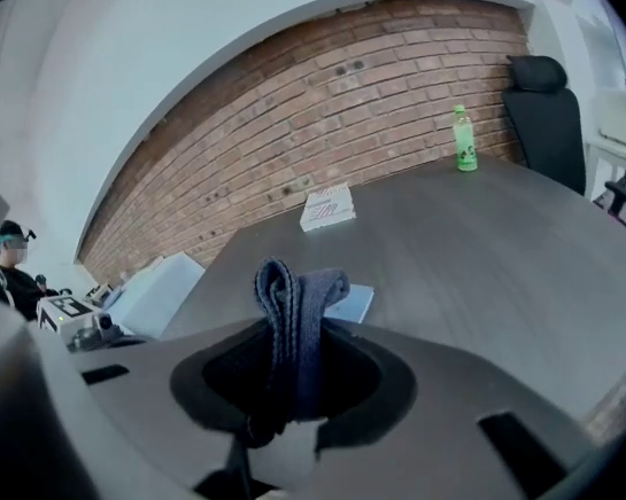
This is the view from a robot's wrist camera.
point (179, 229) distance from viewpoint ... 88.4 cm
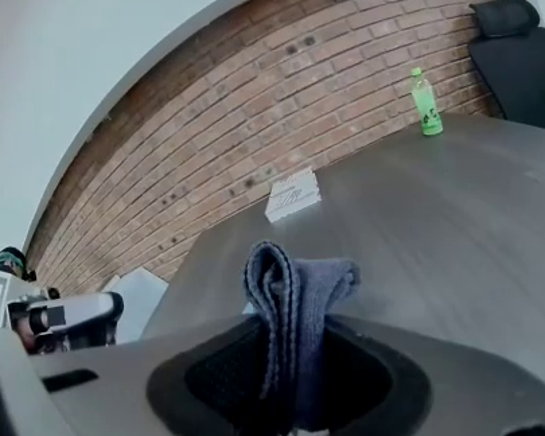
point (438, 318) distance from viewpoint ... 17.2 cm
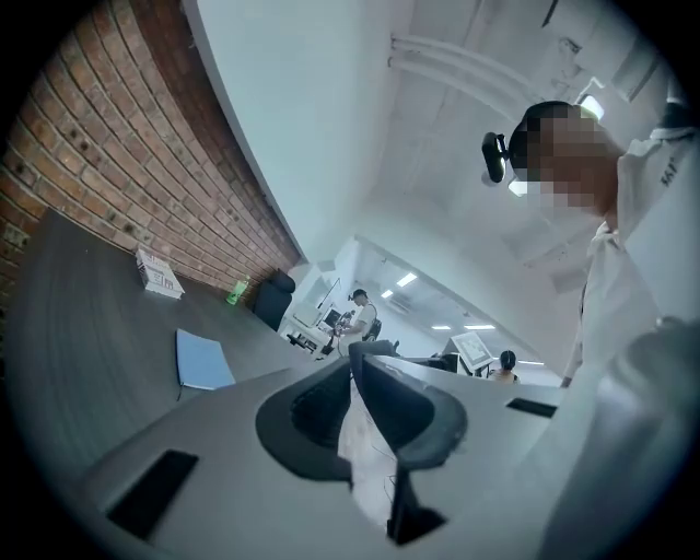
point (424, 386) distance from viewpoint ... 6.3 cm
